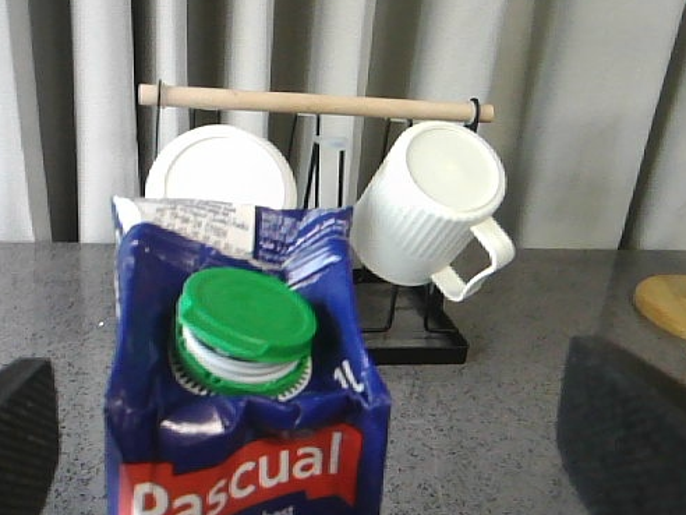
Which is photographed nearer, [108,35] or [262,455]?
[262,455]

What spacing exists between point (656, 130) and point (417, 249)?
40.8 centimetres

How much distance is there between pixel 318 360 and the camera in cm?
15.2

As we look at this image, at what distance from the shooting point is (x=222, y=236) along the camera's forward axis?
0.17m

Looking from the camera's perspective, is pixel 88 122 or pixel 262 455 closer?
pixel 262 455

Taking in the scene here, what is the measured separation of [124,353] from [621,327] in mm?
526

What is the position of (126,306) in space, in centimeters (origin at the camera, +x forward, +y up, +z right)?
(14.4, -1.0, -4.6)

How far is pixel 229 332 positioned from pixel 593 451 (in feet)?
0.23

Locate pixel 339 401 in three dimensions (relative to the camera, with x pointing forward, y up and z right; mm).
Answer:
(142, -29, -1)

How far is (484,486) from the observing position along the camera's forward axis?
0.39m

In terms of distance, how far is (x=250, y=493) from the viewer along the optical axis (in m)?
0.14

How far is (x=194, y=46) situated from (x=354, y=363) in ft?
1.62

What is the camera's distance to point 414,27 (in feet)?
2.08

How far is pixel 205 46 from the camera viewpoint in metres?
0.59

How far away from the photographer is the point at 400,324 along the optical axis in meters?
0.53

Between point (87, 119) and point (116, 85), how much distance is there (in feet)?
0.13

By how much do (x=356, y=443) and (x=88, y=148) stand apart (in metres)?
0.50

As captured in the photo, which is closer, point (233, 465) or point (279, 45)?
point (233, 465)

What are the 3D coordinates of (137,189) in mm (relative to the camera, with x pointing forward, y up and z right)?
(605, 61, -184)

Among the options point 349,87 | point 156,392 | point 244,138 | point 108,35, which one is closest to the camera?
point 156,392

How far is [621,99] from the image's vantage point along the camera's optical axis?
667 mm

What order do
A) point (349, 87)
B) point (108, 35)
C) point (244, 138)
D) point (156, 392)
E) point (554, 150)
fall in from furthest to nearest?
point (554, 150) → point (349, 87) → point (108, 35) → point (244, 138) → point (156, 392)

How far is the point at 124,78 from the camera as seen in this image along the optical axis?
560 mm
